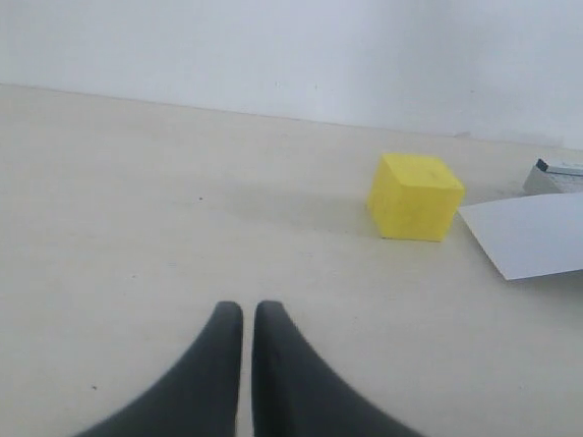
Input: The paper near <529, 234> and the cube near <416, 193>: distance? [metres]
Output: 0.119 m
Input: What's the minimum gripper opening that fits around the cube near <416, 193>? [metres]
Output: 0.086 m
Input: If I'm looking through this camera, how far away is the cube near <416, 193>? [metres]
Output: 0.450 m
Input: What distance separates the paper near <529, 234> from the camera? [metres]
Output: 0.470 m
